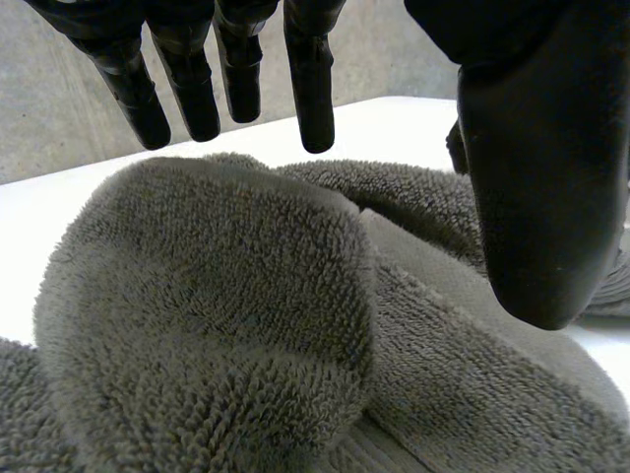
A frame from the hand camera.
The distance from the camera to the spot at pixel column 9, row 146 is 55.3 centimeters.
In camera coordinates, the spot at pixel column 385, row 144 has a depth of 50.6 centimeters.
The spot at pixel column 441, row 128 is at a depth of 56.8 centimeters.
